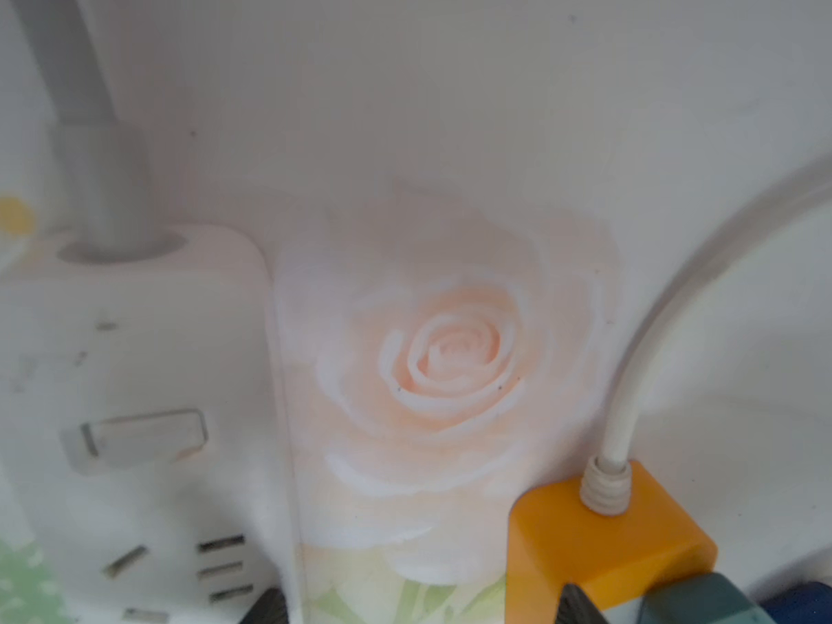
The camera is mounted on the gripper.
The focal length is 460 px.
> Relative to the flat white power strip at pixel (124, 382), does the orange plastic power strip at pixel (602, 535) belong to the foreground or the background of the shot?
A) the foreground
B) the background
B
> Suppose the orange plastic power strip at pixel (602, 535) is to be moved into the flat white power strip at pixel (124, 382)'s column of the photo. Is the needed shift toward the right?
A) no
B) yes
A
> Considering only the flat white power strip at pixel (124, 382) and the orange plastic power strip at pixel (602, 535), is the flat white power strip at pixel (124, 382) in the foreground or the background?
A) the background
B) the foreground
B
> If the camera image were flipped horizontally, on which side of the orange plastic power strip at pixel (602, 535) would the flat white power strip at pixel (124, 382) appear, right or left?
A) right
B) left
A
